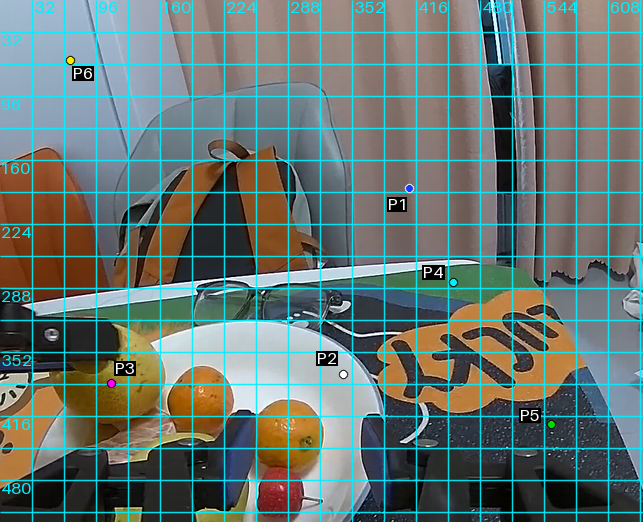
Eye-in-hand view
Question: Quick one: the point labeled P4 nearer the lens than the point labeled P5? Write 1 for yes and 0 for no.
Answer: 0

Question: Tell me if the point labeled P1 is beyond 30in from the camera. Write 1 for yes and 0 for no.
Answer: 1

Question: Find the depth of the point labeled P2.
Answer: 10.1in

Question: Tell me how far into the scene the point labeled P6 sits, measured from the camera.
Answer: 36.1in

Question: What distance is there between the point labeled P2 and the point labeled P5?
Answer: 5.1in

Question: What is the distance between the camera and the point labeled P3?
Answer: 9.1in

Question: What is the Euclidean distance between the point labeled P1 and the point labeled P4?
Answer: 45.2in

